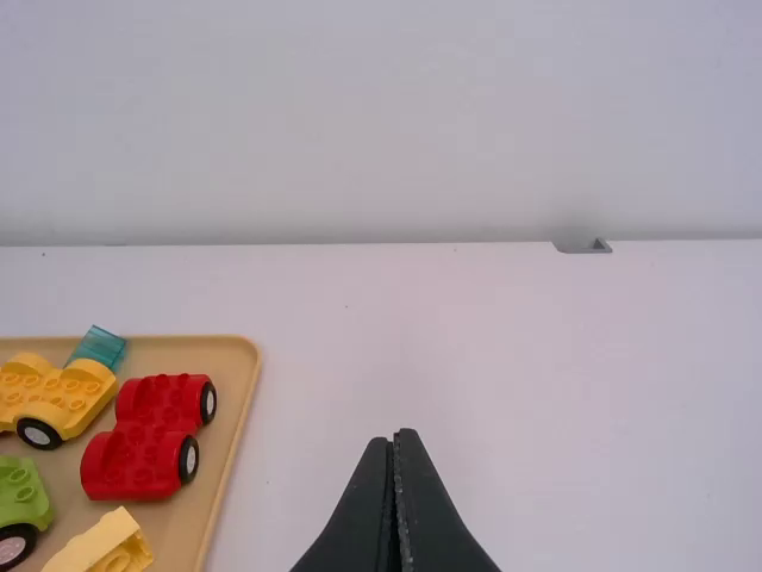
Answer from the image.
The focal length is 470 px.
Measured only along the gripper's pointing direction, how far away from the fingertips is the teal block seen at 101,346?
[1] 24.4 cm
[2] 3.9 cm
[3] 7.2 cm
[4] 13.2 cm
1
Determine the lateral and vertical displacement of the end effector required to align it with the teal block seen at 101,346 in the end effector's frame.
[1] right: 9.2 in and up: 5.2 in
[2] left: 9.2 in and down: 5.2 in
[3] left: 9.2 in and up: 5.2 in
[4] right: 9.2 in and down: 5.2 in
2
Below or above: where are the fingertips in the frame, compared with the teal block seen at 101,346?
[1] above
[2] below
2
